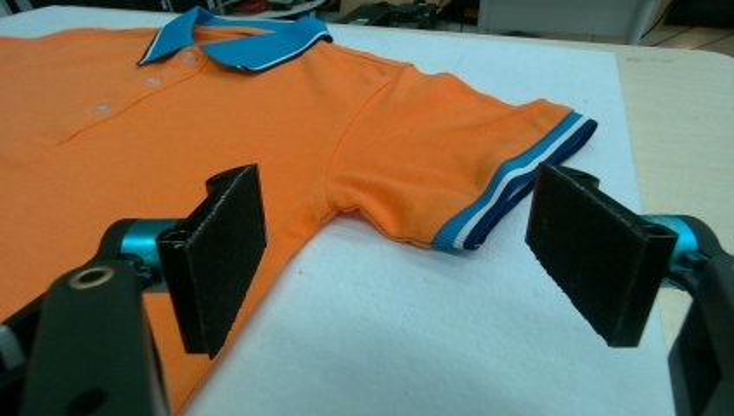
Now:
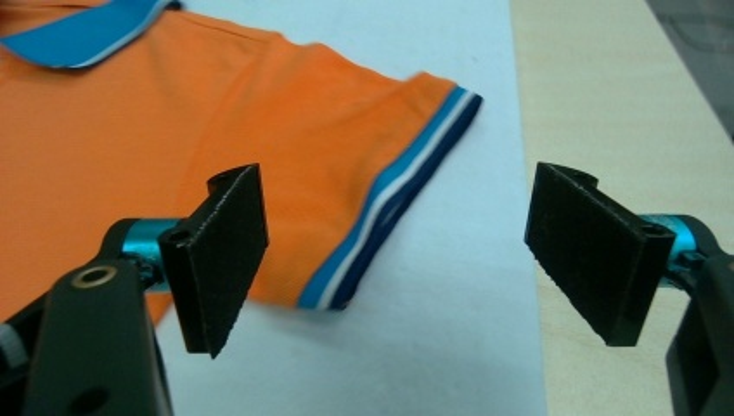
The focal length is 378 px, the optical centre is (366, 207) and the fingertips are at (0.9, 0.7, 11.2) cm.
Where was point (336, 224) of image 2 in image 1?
[466, 192]
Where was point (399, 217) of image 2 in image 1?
[522, 195]
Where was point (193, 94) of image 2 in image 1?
[341, 94]
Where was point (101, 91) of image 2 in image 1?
[267, 87]
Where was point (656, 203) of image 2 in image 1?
out of view
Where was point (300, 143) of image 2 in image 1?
[431, 137]
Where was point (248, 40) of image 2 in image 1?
[386, 66]
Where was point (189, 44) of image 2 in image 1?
[337, 64]
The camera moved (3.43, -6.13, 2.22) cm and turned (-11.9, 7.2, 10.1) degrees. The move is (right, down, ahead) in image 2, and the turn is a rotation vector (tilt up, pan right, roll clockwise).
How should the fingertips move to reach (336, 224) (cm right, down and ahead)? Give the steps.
In image 1: (466, 192)
Lens distortion: small
Without the rotation = (466, 192) rotated by (11.9, -7.2, -10.1) degrees = (408, 100)
Disparity in y = 100 - 224 = -124 px
Pixels from centre = 100 - 207 = -107 px
Depth = (focal length · move down - pixels from centre · move ahead) / disparity = (378 · (-6.13) - (-107) · 2.22) / (-124) = (-2317.14 - (-237.54)) / (-124) = -2079.6 / (-124) = 16.8 cm
Right of the camera = (x - centre x) · depth / focal length = (336 - 366) · 16.8 / 378 = -1.3 cm
Down from the camera = (y - centre y) · depth / focal length = (224 - 207) · 16.8 / 378 = 0.8 cm
Offset = (right, down, depth) - fingertips = (-1.3, 0.8, 16.8) - (0.9, 0.7, 11.2) = (-2.2, 0.1, 5.6) cm
If I closed now, would that point be between the fingertips? no
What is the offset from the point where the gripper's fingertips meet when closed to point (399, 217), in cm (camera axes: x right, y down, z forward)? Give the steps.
In image 1: (522, 195)
Lens distortion: small
Without the rotation = (522, 195) rotated by (11.9, -7.2, -10.1) degrees = (462, 94)
Disparity in y = 94 - 217 = -123 px
Pixels from centre = 94 - 207 = -113 px
Depth = (focal length · move down - pixels from centre · move ahead) / disparity = (378 · (-6.13) - (-113) · 2.22) / (-123) = (-2317.14 - (-250.86)) / (-123) = -2066.28 / (-123) = 16.8 cm
Right of the camera = (x - centre x) · depth / focal length = (399 - 366) · 16.8 / 378 = 1.5 cm
Down from the camera = (y - centre y) · depth / focal length = (217 - 207) · 16.8 / 378 = 0.4 cm
Offset = (right, down, depth) - fingertips = (1.5, 0.4, 16.8) - (0.9, 0.7, 11.2) = (0.6, -0.3, 5.6) cm
If I closed now, would that point be between the fingertips? no
